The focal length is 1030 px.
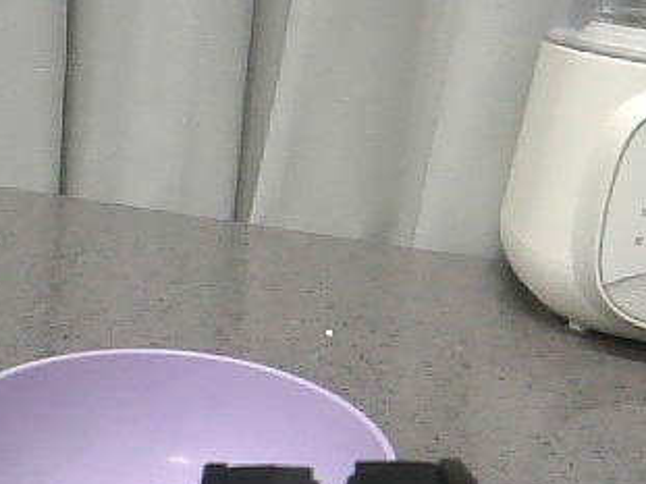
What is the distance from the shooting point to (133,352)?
1.180 ft

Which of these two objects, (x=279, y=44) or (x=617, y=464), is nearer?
(x=617, y=464)

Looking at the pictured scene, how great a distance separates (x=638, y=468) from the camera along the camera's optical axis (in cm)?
45.9

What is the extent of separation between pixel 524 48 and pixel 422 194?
0.13 meters

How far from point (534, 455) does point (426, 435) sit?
0.05 meters

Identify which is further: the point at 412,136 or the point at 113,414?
the point at 412,136

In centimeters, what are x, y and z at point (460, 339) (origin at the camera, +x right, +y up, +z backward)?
(7.8, -5.6, -58.6)

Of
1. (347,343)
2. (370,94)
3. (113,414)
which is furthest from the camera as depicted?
(370,94)

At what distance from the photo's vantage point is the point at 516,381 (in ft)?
1.76

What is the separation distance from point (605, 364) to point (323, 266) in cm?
19.9

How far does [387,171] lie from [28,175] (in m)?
0.27

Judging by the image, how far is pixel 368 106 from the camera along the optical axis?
0.75 m

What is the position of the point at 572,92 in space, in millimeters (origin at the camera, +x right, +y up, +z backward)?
(145, 87, -601)

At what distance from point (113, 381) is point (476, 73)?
453mm

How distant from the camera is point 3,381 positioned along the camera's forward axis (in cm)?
32.5

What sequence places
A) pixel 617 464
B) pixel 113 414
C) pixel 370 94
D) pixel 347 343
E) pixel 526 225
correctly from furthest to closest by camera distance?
pixel 370 94 > pixel 526 225 > pixel 347 343 > pixel 617 464 > pixel 113 414

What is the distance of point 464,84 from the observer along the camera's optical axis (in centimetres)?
73.8

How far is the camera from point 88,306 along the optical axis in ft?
1.83

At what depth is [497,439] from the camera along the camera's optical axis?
46.8 centimetres

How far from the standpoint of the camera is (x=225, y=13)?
73.2cm

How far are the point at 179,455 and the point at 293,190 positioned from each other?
42.2 centimetres

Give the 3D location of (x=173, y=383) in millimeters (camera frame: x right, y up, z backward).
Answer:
(-53, -50, -361)

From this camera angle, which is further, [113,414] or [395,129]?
[395,129]
